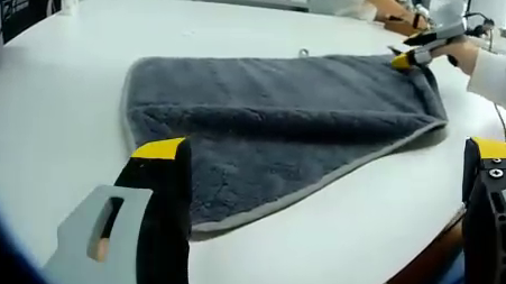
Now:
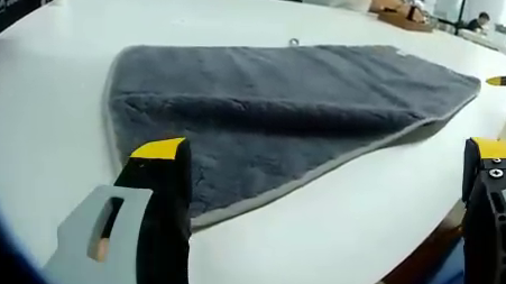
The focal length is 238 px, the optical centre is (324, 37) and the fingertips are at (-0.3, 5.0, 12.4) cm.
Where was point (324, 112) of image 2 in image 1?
[337, 120]
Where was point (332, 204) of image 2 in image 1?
[348, 206]
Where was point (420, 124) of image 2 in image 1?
[428, 128]
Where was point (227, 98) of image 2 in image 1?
[243, 108]
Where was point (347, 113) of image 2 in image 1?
[358, 120]
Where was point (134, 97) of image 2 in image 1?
[152, 108]
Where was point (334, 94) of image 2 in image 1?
[345, 102]
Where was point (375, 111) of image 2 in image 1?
[384, 117]
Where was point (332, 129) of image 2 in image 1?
[345, 136]
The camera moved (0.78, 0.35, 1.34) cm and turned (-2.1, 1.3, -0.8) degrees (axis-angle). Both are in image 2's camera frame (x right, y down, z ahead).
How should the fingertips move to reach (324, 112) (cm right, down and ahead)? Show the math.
In image 1: (337, 120)
Lens distortion: small
Corrected for the turn = (337, 120) rotated by (2.1, -1.3, 0.8) degrees = (330, 110)
Disparity in x = 330 - 324 = 6 px, too small to triangulate
Estimated depth ≈ 24.0 cm
Right of the camera ≈ 0.1 cm
Down from the camera ≈ 7.9 cm
Offset = (right, down, depth) - fingertips = (0.1, 7.9, 24.0) - (-0.3, 5.0, 12.4) = (0.4, 2.9, 11.6) cm
Is that point where the fingertips would close? no
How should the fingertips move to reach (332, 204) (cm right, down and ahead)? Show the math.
In image 1: (348, 206)
Lens distortion: too large to triangulate
Estimated depth ≈ 15.1 cm
Right of the camera ≈ 0.7 cm
Down from the camera ≈ 13.0 cm
Offset = (right, down, depth) - fingertips = (0.7, 13.0, 15.1) - (-0.3, 5.0, 12.4) = (1.0, 8.0, 2.7) cm
Is that point where the fingertips would close? no
